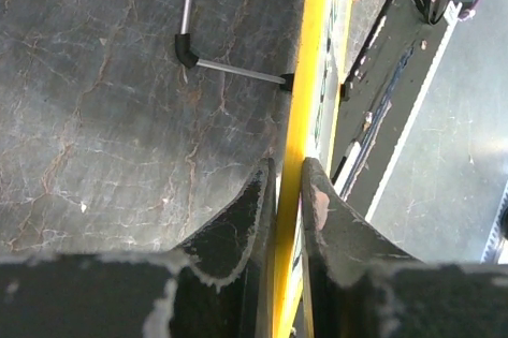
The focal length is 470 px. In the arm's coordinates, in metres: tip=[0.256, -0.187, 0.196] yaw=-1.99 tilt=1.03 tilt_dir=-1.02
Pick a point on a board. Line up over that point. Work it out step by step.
Board: at (316, 76)
Going straight down, the gripper lands at: (81, 120)
Offset right in the picture ≈ 0.002 m
Offset up in the picture ≈ 0.029 m
Picture right, in the arm's axes = (cos(yaw), sin(yaw)) = (cos(-1.99), sin(-1.99)) = (-0.407, -0.913)
Picture up, in the arm's axes = (-sin(yaw), cos(yaw)) = (0.913, -0.407)
Move = offset right × picture right + offset up × picture up = 0.002 × (-0.407, -0.913) + 0.029 × (0.913, -0.407) = (0.026, -0.014) m
Goal = tip + move = (0.256, -0.187) + (0.026, -0.014) = (0.282, -0.201) m
Distance to move = √(0.026² + (-0.014)²) = 0.030 m
Lined up to begin with (within 0.02 m)? 0.030 ≥ 0.02, so no
